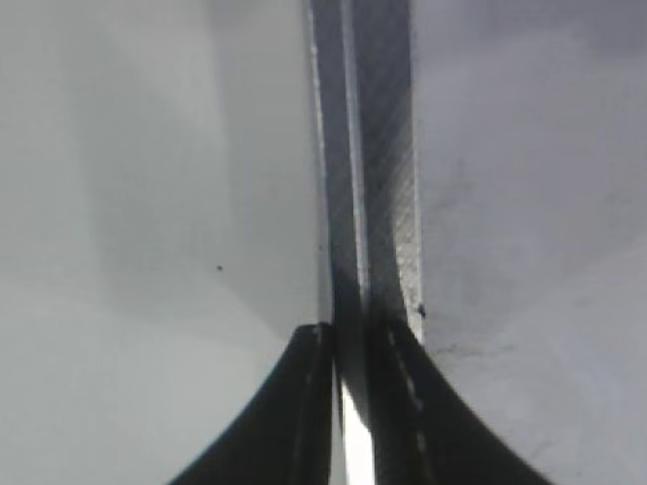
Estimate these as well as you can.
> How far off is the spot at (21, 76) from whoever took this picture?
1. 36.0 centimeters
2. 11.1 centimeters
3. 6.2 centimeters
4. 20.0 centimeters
2. 11.1 centimeters
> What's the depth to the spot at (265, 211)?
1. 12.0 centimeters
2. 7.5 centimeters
1. 12.0 centimeters
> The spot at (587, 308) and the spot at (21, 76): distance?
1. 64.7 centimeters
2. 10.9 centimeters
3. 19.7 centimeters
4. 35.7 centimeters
2. 10.9 centimeters
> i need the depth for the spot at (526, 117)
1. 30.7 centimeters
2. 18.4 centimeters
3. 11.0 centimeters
3. 11.0 centimeters
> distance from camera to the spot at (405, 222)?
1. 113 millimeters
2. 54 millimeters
1. 113 millimeters
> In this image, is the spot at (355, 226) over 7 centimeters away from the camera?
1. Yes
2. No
1. Yes
